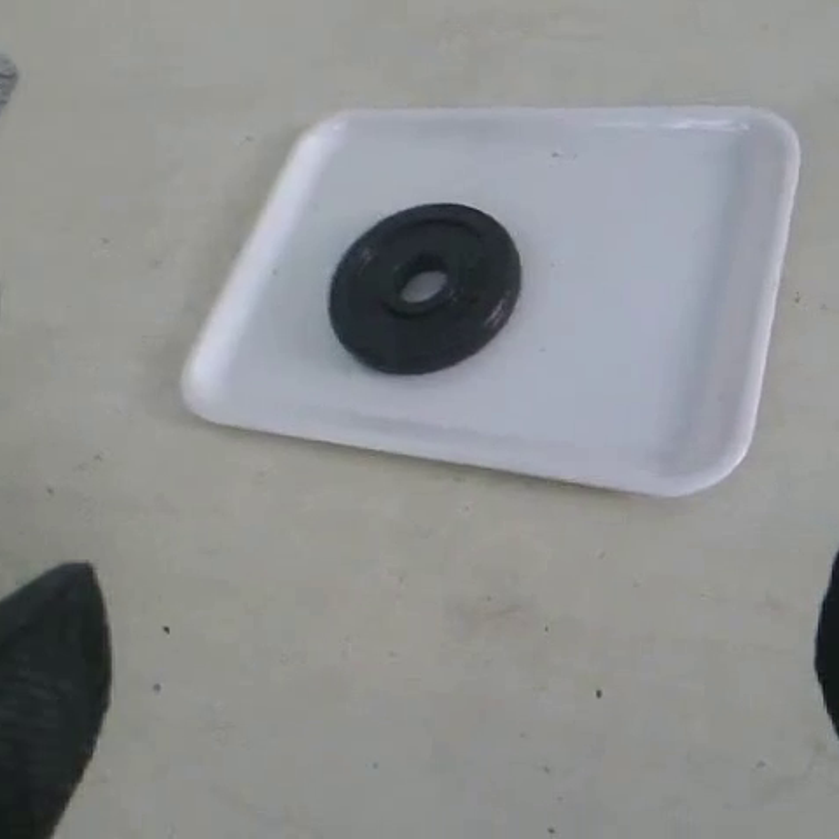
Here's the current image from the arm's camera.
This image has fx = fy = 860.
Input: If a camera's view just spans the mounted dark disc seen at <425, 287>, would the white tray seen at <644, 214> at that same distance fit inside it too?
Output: no
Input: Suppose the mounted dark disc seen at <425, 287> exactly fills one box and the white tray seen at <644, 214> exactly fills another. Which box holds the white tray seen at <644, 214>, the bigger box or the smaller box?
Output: the bigger box
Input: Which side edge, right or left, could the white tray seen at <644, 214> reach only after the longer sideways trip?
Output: left
